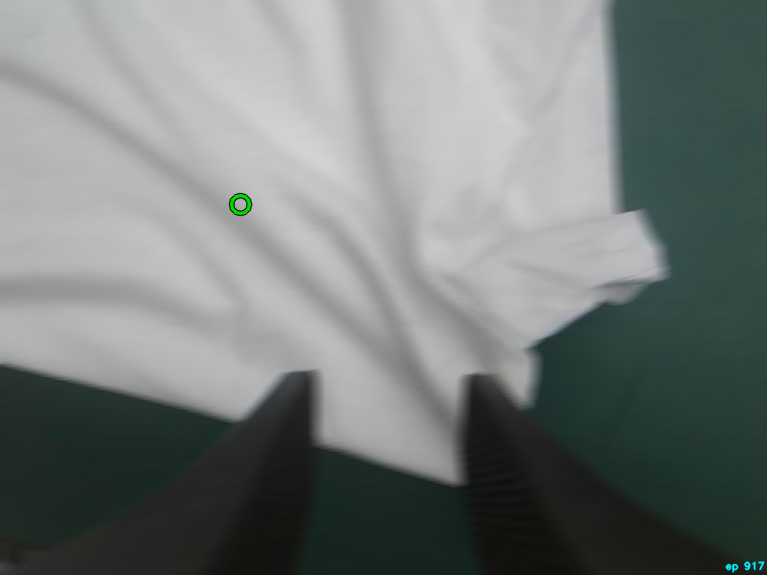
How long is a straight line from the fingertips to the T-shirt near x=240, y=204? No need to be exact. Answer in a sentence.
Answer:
The gap from the gripper tips to the T-shirt near x=240, y=204 is around 183mm.
